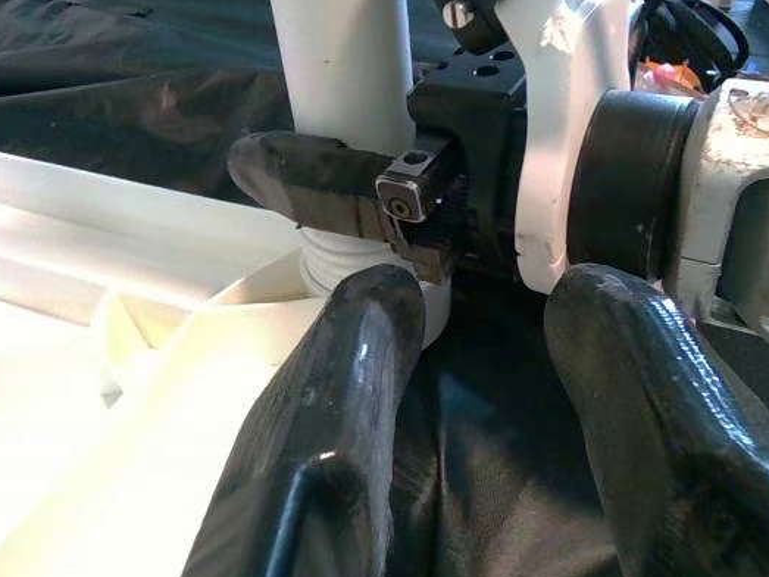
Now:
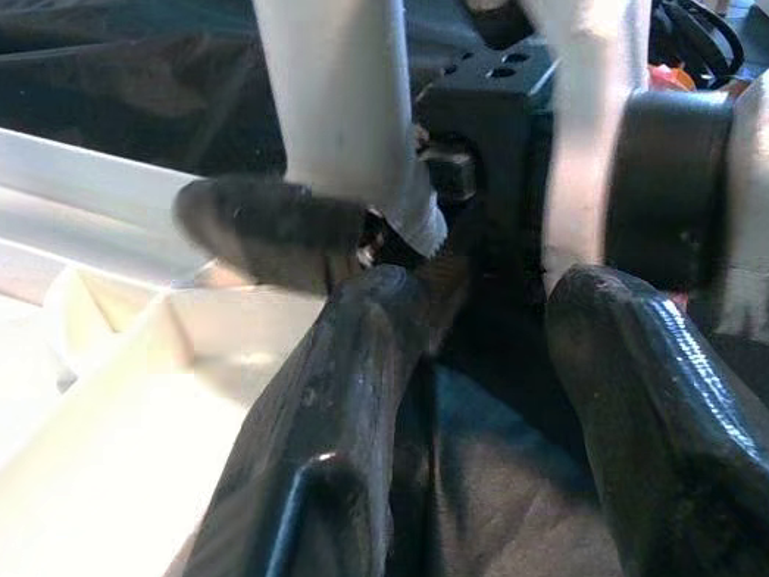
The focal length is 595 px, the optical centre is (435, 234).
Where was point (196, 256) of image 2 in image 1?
[225, 276]
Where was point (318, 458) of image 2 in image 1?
on the gripper
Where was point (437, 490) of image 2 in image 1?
[443, 490]
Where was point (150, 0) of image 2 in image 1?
[165, 29]
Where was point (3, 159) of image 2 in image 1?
[40, 192]
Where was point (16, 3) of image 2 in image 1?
[40, 37]
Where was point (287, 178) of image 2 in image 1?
moved
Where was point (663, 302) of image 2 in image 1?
on the gripper
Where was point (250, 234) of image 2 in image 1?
moved
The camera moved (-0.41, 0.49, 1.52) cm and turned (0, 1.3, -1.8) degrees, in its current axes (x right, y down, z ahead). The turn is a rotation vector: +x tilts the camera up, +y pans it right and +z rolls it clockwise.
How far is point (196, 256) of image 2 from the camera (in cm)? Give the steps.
Same point in image 1: (225, 276)
Lens distortion: small
With the camera's turn undone = (225, 276) rotated by (0, -1.3, 1.8) degrees = (208, 269)
Shift in y = 269 − 256 = 13 px
Pixels from centre = 269 − 234 = 35 px
Depth = (focal length × move down − pixels from centre × move ahead) ÷ shift = (595 × 0.49 − 35 × 1.52) ÷ 13 = (291.55 − 53.2) ÷ 13 = 238.35 ÷ 13 = 18.3 cm
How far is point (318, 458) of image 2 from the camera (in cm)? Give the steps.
Same point in image 1: it moves with the camera, so can't triangulate
Depth ≈ 5.8 cm
